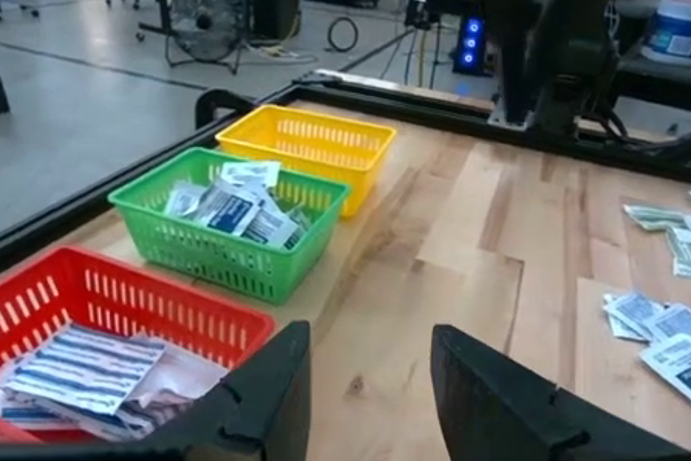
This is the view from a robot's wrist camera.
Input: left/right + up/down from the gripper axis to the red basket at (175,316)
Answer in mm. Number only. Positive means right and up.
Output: [-102, -79]
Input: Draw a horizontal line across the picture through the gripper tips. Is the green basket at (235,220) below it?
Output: no
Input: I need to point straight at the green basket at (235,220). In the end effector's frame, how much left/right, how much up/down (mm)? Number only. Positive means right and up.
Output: [-79, -43]
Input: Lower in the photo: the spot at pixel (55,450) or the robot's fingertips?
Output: the spot at pixel (55,450)
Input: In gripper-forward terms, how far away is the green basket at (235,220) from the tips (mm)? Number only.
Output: 250
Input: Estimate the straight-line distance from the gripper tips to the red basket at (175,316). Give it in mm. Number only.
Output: 213
